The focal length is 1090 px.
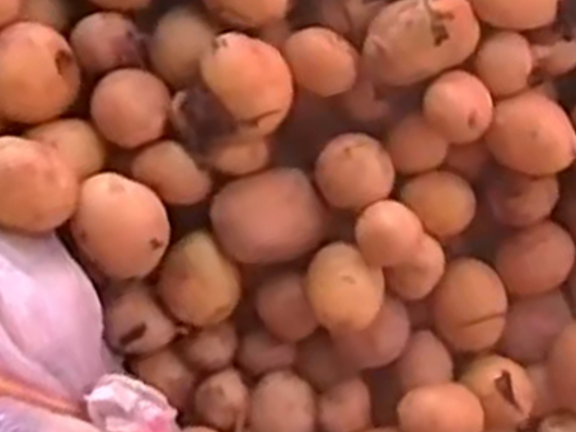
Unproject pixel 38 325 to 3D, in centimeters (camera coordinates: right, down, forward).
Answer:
(-10.9, 4.9, 52.0)

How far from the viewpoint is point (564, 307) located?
62.3 cm

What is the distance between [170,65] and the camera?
60.5cm

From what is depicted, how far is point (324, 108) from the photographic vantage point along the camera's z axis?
2.023 feet

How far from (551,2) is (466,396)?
0.217 metres

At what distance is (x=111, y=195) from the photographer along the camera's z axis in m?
0.572

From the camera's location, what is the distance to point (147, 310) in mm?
615

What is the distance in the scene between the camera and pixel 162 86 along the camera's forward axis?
588 millimetres

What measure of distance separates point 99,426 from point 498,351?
0.761 ft

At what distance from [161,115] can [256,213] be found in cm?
7.1

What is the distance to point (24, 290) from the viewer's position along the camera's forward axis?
0.530m

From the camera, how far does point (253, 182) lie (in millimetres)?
598

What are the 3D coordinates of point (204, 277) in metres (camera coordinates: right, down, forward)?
(-0.043, 0.033, 0.605)

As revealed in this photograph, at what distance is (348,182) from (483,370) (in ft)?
0.450

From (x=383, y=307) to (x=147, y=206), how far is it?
137 mm

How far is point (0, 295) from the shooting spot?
515 millimetres

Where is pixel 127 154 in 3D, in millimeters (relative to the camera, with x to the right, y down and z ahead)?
(-82, -32, 598)

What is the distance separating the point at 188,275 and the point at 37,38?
143mm
